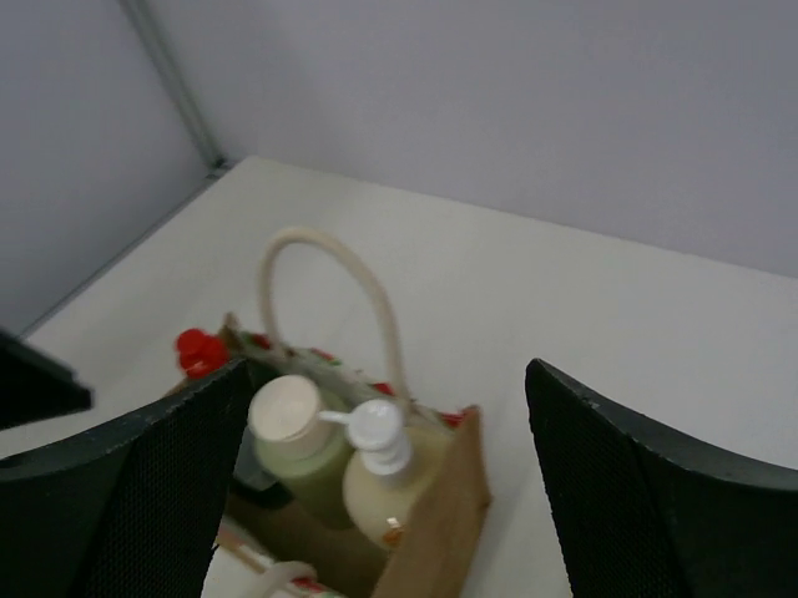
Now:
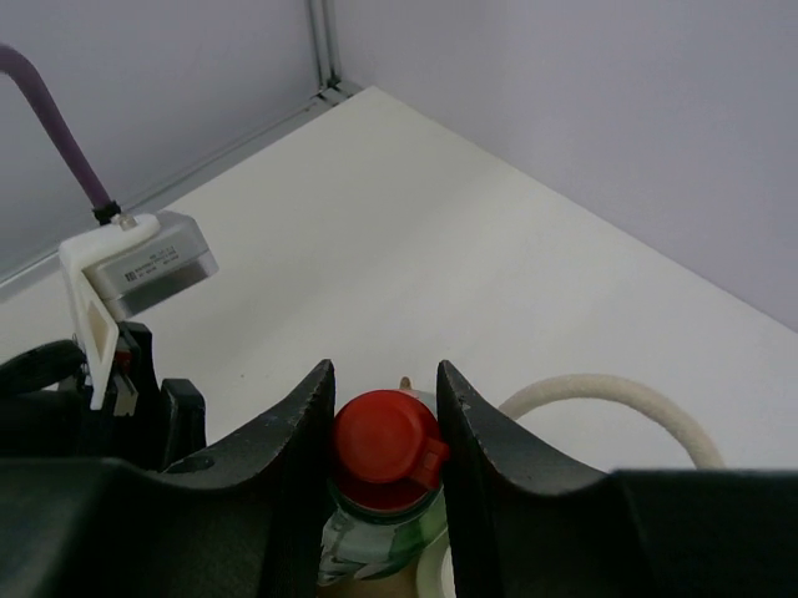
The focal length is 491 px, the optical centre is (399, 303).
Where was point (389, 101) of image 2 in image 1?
[264, 163]
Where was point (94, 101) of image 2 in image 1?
[11, 219]
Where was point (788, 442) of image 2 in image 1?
[605, 315]
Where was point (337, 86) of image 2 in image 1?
[224, 165]
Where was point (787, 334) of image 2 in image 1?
[596, 238]
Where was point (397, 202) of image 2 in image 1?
[274, 233]
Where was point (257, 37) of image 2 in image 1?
[142, 142]
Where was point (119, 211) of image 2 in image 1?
moved
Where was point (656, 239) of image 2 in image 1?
[481, 199]
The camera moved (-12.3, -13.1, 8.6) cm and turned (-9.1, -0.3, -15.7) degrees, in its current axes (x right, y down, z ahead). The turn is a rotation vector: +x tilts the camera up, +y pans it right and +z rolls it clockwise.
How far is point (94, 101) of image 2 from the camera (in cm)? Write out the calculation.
Same point in image 1: (11, 219)
Lens distortion: small
Corrected for the turn = (11, 219) rotated by (9.1, 0.3, 15.7) degrees = (43, 28)
Parallax in y = 28 - 101 = -73 px
Pixels from centre = 28 - 303 = -275 px
Depth = (focal length * move down - pixels from centre * move ahead) / parallax = (491 * (-13.1) - (-275) * 8.6) / (-73) = (-6432.1 - (-2365)) / (-73) = -4067.1 / (-73) = 55.7 cm
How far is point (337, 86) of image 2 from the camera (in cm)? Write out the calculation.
Same point in image 1: (224, 165)
Lens distortion: small
Corrected for the turn = (224, 165) rotated by (9.1, 0.3, 15.7) degrees = (273, 31)
Parallax in x = 273 - 337 = -64 px
Pixels from centre = 273 - 399 = -126 px
Depth = (focal length * move right - pixels from centre * move ahead) / parallax = (491 * (-12.3) - (-126) * 8.6) / (-64) = (-6039.3 - (-1083.6)) / (-64) = -4955.7 / (-64) = 77.4 cm
